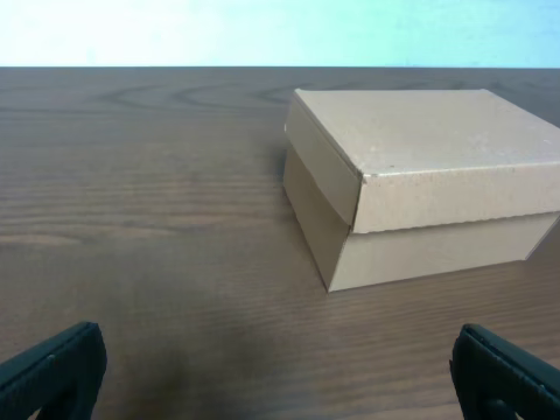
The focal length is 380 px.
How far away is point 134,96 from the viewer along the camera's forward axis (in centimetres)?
48.5

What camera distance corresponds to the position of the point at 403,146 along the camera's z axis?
0.25m

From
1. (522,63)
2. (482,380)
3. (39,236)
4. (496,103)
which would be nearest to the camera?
(482,380)

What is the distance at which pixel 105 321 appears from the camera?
25.1 centimetres

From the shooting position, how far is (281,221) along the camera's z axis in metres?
0.34

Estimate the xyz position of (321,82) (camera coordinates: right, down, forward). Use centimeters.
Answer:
(6.3, -19.5, 58.0)

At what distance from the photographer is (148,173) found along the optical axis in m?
0.37

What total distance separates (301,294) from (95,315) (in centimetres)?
14.5

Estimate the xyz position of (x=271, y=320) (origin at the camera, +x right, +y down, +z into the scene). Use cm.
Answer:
(-0.6, 7.8, 26.6)

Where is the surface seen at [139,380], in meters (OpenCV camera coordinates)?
(-0.085, 0.103, 0.225)

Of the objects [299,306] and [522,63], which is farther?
[522,63]

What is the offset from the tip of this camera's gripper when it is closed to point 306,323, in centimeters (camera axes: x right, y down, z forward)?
(2.0, 4.6, 17.2)

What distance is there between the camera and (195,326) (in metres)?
0.26

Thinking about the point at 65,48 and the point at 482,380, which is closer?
the point at 482,380

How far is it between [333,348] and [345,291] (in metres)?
0.05

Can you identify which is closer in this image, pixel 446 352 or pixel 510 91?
pixel 446 352

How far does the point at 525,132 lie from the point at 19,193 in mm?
422

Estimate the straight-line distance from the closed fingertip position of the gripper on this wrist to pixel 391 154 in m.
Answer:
0.17

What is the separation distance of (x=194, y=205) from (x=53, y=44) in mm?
367

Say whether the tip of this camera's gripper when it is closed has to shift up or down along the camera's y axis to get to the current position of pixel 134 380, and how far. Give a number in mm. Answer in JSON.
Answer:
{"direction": "down", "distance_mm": 69}

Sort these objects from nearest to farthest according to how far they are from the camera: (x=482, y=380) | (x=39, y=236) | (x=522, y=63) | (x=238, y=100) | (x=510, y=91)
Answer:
1. (x=482, y=380)
2. (x=39, y=236)
3. (x=238, y=100)
4. (x=510, y=91)
5. (x=522, y=63)

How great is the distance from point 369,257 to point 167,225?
0.17m

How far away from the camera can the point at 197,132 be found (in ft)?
1.43

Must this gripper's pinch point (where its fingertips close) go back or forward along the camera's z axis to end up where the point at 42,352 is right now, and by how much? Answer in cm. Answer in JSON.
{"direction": "back", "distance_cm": 2.1}

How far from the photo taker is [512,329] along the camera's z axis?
0.28 meters

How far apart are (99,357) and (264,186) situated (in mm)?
290

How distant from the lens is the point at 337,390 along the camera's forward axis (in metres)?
0.23
